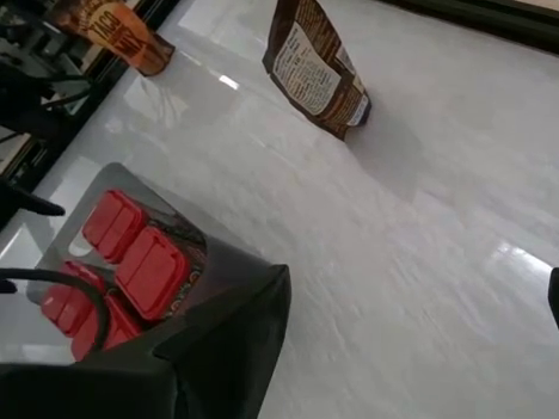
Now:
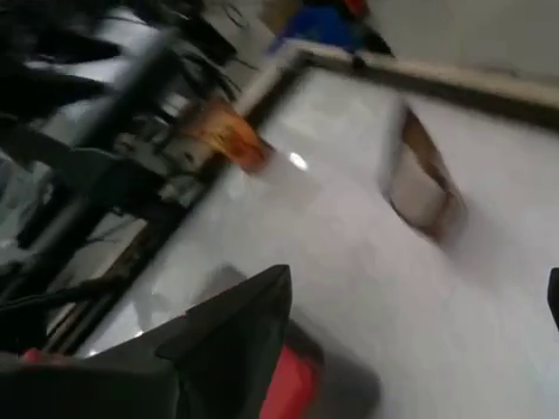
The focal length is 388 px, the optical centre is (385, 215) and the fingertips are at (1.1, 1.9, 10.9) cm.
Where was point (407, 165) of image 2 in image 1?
[295, 45]
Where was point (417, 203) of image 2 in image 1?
[318, 97]
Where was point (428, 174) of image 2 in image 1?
[327, 63]
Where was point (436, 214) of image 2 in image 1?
[343, 112]
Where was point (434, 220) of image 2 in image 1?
[340, 119]
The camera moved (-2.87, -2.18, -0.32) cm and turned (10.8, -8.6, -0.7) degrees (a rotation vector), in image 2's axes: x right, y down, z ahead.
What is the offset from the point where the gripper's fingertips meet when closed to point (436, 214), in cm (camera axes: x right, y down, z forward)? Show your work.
Same point in image 1: (343, 112)
Lens distortion: small
With the camera's turn undone = (343, 112) rotated by (-10.8, 8.6, 0.7) degrees = (403, 188)
Shift in x = 403 - 436 = -33 px
Pixels from centre = 403 - 385 = 18 px
Depth = (focal length * move right - pixels from centre * move ahead) / shift = (388 * (-2.87) - 18 * (-0.32)) / (-33) = (-1113.56 - (-5.76)) / (-33) = -1107.8 / (-33) = 33.6 cm
Right of the camera = (x - centre x) * depth / focal length = (436 - 385) * 33.6 / 388 = 4.4 cm
Down from the camera = (y - centre y) * depth / focal length = (214 - 215) * 33.6 / 388 = -0.1 cm
From the fingertips = (right, down, depth) - fingertips = (4.4, -0.1, 33.6) - (1.1, 1.9, 10.9) = (3.3, -2.0, 22.7) cm
Between the fingers? no
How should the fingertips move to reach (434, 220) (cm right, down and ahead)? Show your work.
Same point in image 1: (340, 119)
Lens distortion: small
With the camera's turn undone = (340, 119) rotated by (-10.8, 8.6, 0.7) degrees = (400, 194)
Shift in x = 400 - 434 = -34 px
Pixels from centre = 400 - 385 = 15 px
Depth = (focal length * move right - pixels from centre * move ahead) / shift = (388 * (-2.87) - 15 * (-0.32)) / (-34) = (-1113.56 - (-4.8)) / (-34) = -1108.76 / (-34) = 32.6 cm
Right of the camera = (x - centre x) * depth / focal length = (434 - 385) * 32.6 / 388 = 4.1 cm
Down from the camera = (y - centre y) * depth / focal length = (220 - 215) * 32.6 / 388 = 0.4 cm
From the fingertips = (right, down, depth) - fingertips = (4.1, 0.4, 32.6) - (1.1, 1.9, 10.9) = (3.0, -1.5, 21.7) cm
Between the fingers? no
